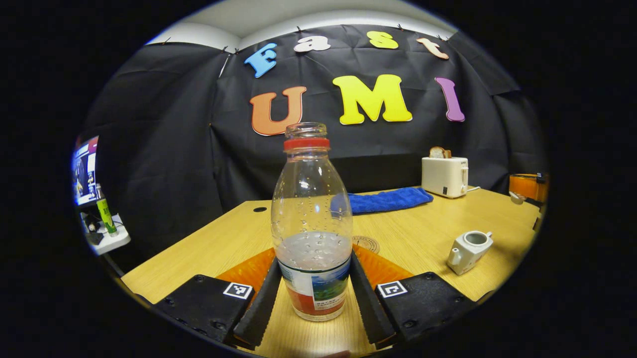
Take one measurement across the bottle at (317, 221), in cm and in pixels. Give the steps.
Physical span ≈ 5.3 cm
Edge pixels: (271, 221), (352, 221)
Span in pixels = 352 − 271 = 81 px
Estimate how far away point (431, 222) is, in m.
0.289
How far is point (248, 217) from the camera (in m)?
0.457
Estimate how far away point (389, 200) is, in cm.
42.5
